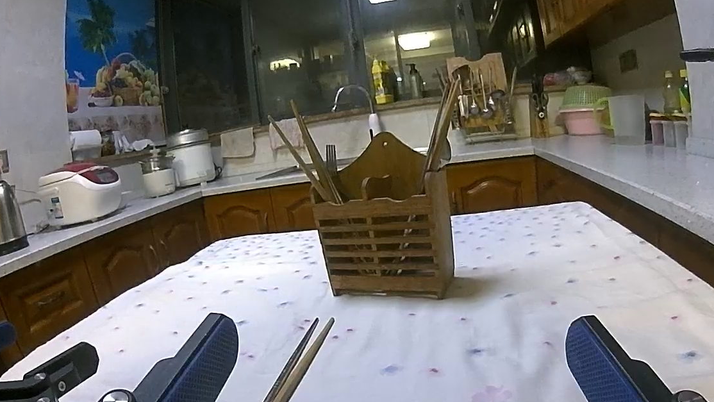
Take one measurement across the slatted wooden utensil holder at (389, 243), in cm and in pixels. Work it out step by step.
Physical size ~ 18.6 cm
Opposite edges: (374, 138), (389, 294)
Apparent size = sqrt((389 - 374)**2 + (294 - 138)**2) = 157 px
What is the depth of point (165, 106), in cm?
221.9
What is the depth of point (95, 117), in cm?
161.2
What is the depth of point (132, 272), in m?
1.132
